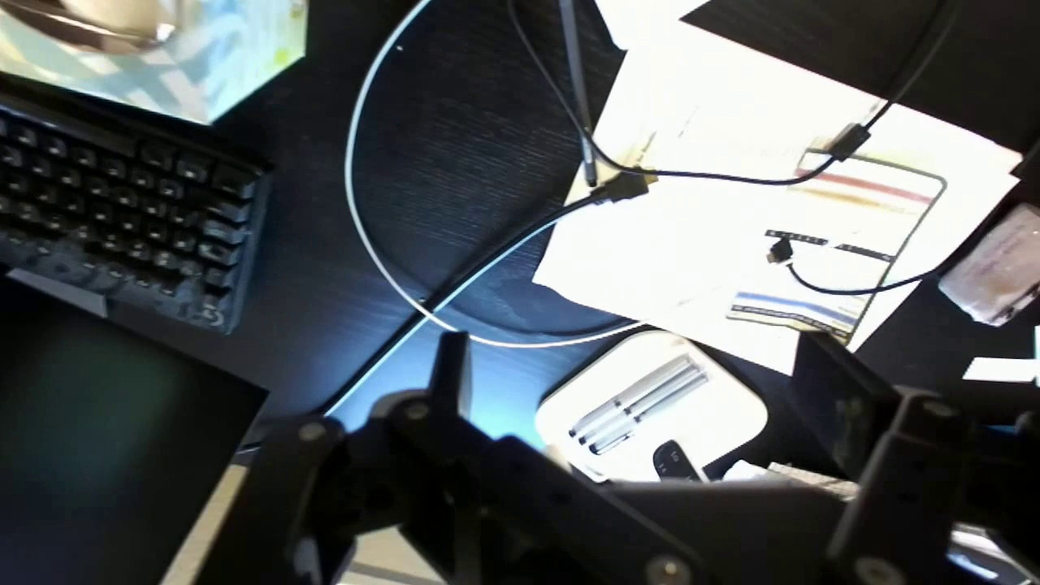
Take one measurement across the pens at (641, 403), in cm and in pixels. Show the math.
Actual span ≈ 13.2 cm
Endpoints: (580, 444), (699, 366)
Span in pixels = √((699 - 580)² + (444 - 366)²) = 142 px
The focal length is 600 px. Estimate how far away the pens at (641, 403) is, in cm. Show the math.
Depth = focal length · actual span / span in pixels = 600 · 13.2 / 142 = 55.8 cm
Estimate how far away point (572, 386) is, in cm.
54.6
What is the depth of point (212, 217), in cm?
42.6
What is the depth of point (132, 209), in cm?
42.5
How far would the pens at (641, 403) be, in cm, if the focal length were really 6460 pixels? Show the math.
Depth = focal length · actual span / span in pixels = 6460 · 13.2 / 142 = 600.5 cm
